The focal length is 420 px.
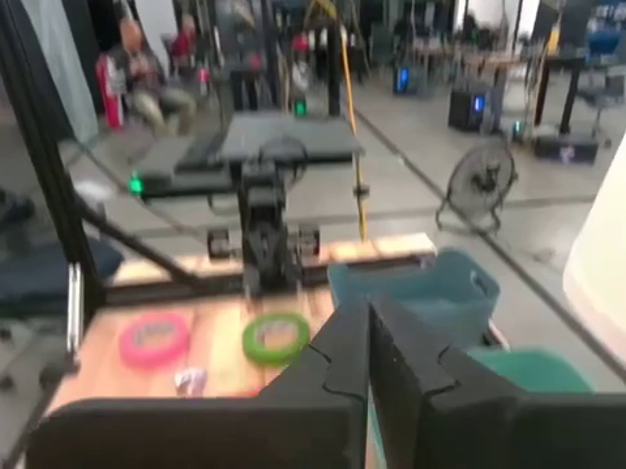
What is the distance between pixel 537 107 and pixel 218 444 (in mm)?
5224

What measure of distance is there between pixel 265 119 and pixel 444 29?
197.34 inches

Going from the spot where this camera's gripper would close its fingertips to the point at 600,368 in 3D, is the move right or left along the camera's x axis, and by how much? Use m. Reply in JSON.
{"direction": "right", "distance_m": 1.229}

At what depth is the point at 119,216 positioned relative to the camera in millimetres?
3278

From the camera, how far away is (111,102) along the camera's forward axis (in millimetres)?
4678

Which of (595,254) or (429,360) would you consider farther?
(595,254)

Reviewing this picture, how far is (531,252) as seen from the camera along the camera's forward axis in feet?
8.641

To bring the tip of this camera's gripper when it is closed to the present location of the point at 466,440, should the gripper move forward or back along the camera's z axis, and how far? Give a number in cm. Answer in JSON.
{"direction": "back", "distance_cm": 6.1}

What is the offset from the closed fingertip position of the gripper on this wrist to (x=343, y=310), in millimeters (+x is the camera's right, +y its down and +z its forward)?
(-8, -2, -16)

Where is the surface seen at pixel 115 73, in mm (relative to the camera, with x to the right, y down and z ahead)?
(-2092, -1709, 4542)

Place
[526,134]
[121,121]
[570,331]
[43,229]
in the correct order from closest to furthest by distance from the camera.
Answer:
1. [43,229]
2. [570,331]
3. [526,134]
4. [121,121]

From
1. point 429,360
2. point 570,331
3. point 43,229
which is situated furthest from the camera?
point 570,331

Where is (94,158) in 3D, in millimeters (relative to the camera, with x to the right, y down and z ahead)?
(-2362, -826, 4645)

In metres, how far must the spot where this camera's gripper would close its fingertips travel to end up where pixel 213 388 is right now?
0.636

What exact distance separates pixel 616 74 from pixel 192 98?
4.580 m

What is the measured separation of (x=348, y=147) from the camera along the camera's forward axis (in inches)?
52.89

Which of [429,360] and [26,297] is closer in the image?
[429,360]

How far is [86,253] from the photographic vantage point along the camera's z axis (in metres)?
0.812

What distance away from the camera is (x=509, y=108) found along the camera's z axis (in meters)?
5.265

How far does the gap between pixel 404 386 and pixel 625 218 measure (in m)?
0.247

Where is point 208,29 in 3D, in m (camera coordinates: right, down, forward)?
(-1.077, -2.117, 4.386)

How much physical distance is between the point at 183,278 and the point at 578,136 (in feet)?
15.283

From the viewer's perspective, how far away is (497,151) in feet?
9.204

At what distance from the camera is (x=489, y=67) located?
5208 mm

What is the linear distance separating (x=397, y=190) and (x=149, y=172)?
259.8cm

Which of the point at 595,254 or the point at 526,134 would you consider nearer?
the point at 595,254

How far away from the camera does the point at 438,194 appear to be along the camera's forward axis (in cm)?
353.2
